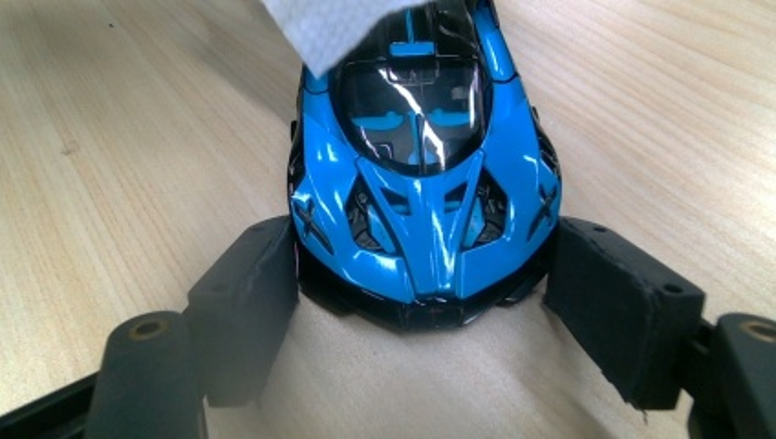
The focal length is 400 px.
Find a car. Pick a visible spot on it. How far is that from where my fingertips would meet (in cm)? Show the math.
Where the fingertips would meet: at (418, 242), depth ~ 11.2 cm
Car: at (423, 169), depth ~ 9.8 cm
Ahead = object depth - fingertip depth = 9.8 - 11.2 = -1.4 cm
Right of the fingertips ~ 0.0 cm
Down from the fingertips ~ -1.9 cm
Total distance = sqrt(ahead**2 + right**2 + down**2) = sqrt((-1.4)**2 + 0.0**2 + (-1.9)**2) = 2.4 cm
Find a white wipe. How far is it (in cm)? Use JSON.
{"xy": [324, 24], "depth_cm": 11.1}
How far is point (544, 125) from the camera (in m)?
0.135
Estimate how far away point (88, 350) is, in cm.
9.9
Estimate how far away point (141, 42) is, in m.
0.161
